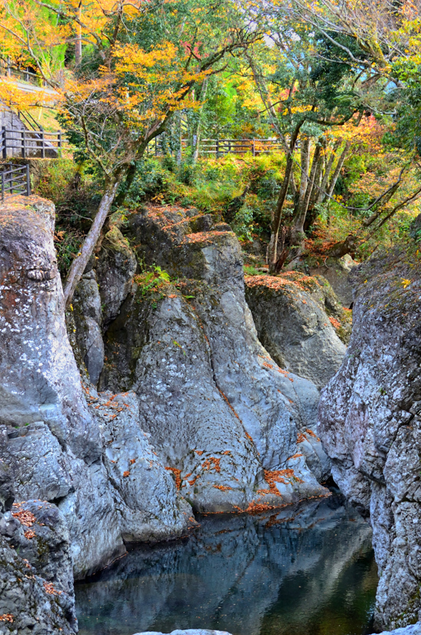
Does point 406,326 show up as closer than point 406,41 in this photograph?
Yes

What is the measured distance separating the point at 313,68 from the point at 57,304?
481 inches

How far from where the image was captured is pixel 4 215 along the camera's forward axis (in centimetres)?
1693

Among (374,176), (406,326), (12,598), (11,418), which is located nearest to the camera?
(12,598)

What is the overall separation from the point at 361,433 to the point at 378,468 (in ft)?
3.16

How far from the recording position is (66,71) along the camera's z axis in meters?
21.2

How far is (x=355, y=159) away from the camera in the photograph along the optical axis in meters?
32.1

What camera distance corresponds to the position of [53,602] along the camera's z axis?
749cm

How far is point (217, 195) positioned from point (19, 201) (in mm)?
11903

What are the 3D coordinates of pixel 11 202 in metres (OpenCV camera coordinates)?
(-5.57, -3.22, 18.11)

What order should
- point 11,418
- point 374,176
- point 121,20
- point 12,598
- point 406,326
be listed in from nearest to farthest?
point 12,598
point 406,326
point 11,418
point 121,20
point 374,176

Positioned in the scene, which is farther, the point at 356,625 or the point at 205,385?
the point at 205,385

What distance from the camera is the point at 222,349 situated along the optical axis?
22750 mm

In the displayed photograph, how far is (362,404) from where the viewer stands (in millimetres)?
12882

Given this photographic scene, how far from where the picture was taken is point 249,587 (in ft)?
49.5

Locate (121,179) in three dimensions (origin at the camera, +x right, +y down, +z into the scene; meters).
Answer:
(-3.06, -4.76, 22.23)

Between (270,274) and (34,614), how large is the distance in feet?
75.9

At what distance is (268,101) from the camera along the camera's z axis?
86.8ft

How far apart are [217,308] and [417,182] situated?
392 inches

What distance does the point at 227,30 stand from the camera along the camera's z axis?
23746 millimetres

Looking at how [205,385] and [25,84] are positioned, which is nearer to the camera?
[205,385]

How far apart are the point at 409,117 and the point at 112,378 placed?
13.1 m

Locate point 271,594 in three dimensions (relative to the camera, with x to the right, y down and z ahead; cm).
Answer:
(145, 663, 1463)
